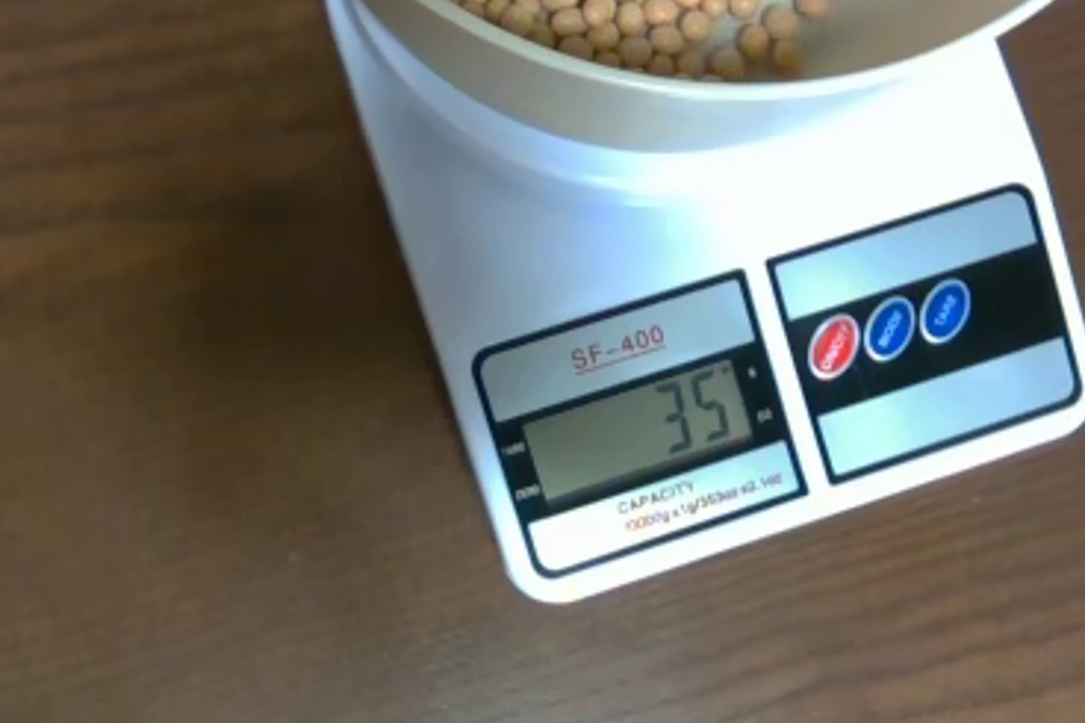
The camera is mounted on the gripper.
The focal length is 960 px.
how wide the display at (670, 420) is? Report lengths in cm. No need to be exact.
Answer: 2 cm
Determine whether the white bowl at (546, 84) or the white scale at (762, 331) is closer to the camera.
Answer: the white bowl
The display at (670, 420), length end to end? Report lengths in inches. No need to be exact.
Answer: 2 in
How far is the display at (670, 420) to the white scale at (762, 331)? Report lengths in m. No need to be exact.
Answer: 0.03 m
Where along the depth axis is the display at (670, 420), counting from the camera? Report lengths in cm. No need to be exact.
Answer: 22 cm
